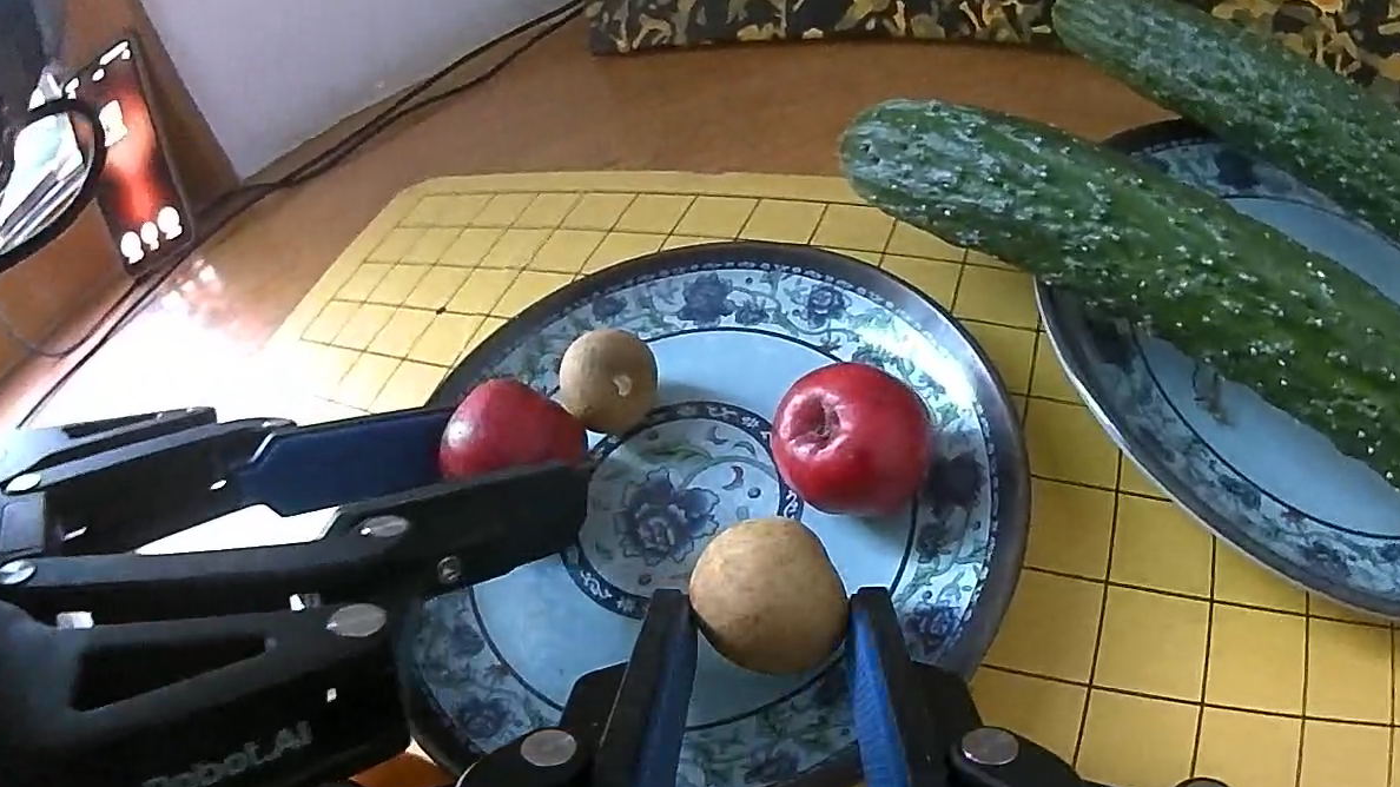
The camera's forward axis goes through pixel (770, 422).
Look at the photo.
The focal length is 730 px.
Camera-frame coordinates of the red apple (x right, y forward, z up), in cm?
[1.3, 13.0, -0.2]
